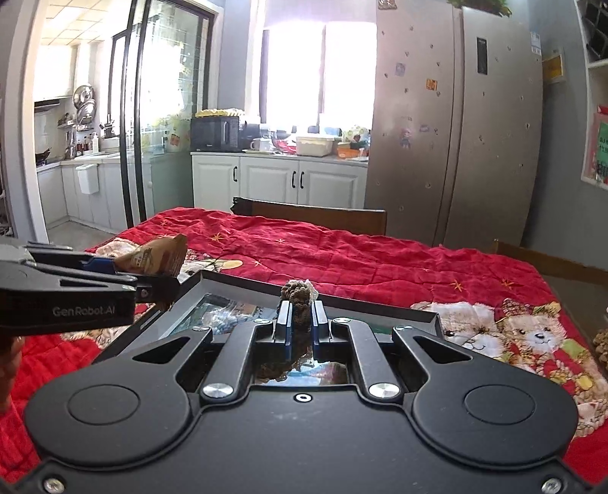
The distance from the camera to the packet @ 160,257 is 18 centimeters.
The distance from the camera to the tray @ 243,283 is 36 centimeters.
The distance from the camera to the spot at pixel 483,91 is 102 centimeters.
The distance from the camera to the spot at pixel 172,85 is 183 centimeters.
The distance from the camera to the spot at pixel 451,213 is 128 centimeters.
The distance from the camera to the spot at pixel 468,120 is 110 centimeters.
